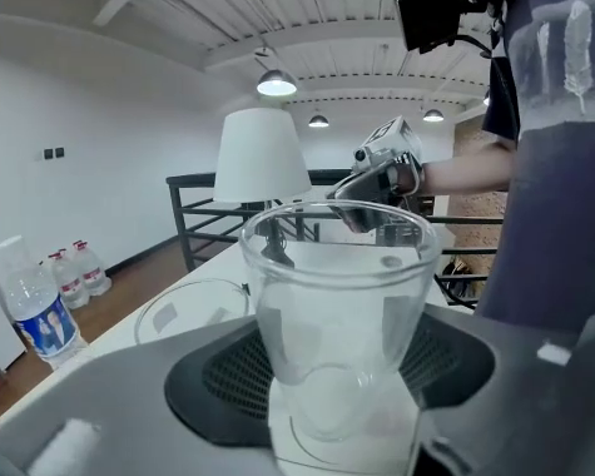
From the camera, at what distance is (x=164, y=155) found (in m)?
2.286

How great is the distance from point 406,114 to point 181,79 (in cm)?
470.1

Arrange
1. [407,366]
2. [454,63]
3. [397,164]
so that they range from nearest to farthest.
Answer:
[407,366] → [397,164] → [454,63]

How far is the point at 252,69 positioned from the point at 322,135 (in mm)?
2267

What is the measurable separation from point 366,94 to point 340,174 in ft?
13.651

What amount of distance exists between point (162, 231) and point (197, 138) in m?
1.530

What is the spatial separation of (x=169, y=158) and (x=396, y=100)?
4844 millimetres

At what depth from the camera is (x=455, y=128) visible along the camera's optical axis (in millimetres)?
3330

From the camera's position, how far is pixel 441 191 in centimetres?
26.0

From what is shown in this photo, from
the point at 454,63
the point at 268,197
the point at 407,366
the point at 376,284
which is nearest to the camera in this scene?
the point at 376,284

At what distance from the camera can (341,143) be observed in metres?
4.228

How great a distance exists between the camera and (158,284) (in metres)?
1.960

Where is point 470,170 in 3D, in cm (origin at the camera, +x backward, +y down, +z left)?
(-22.7, -10.7, -28.9)

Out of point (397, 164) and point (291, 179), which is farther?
point (291, 179)

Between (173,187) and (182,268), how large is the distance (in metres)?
1.521

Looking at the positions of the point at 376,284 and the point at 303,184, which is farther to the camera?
the point at 303,184

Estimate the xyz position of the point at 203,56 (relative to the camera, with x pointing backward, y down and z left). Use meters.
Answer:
(-2.032, -2.657, 1.563)

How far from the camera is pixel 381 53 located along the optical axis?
6.206 ft

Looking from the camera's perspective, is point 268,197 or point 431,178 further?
point 268,197

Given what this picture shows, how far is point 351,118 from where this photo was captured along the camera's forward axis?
3.948 meters

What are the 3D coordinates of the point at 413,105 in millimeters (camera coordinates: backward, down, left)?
(-3359, -3174, -2747)

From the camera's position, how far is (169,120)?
2.155 m

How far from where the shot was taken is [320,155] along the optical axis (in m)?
4.468
